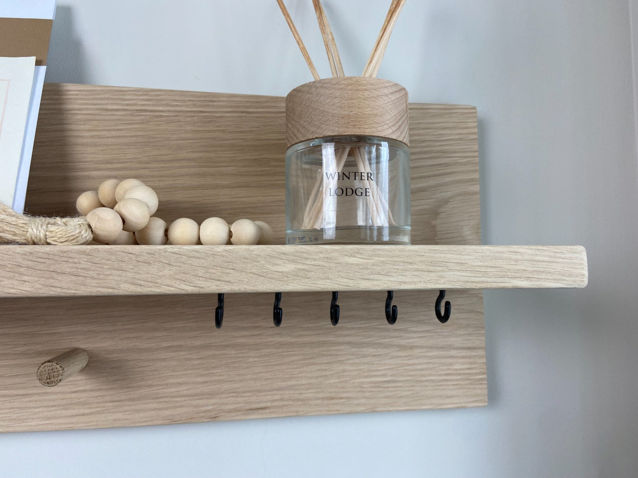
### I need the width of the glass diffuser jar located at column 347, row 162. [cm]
Just about 7.6 centimetres.

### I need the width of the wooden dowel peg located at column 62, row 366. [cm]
Just about 1.5 centimetres.

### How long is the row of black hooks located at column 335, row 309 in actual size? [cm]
Roughly 15.1 centimetres.

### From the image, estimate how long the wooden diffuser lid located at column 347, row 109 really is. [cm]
About 7.5 centimetres.

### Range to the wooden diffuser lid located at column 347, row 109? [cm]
Depth: 37.8 centimetres.

